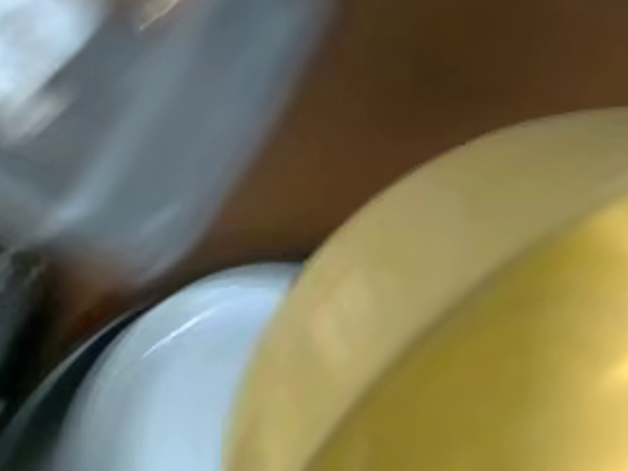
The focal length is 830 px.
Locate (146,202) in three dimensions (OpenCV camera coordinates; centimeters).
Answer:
(-8.9, -1.7, 43.2)

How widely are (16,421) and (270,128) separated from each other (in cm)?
21.2

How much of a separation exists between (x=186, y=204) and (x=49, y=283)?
9.8cm

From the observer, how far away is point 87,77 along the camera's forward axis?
49.4 cm

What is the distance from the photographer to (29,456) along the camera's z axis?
0.439m

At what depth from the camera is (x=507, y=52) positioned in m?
0.420

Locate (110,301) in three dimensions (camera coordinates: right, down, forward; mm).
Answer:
(-114, 37, 452)

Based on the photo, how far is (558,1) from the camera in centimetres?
41.9

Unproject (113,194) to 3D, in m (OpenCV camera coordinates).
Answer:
(-0.096, -0.019, 0.386)

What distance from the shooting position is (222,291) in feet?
1.366

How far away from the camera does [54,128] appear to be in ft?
1.615

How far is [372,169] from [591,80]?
4.25 inches

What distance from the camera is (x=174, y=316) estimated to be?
0.423 metres

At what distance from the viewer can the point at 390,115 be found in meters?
0.431

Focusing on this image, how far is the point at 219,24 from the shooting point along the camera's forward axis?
1.337 ft

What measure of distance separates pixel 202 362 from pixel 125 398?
4.7 cm
